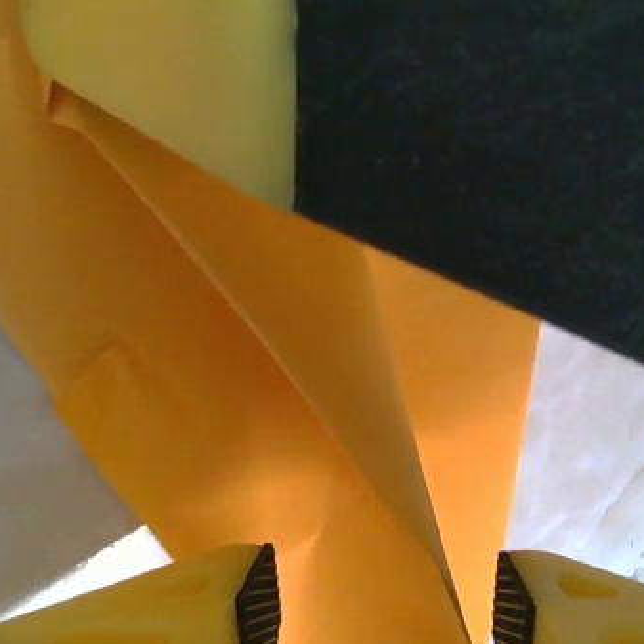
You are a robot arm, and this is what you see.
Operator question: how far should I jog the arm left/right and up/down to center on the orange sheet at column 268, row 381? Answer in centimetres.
1.7 cm left / 1.6 cm up
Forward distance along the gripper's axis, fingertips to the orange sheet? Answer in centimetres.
~2.2 cm
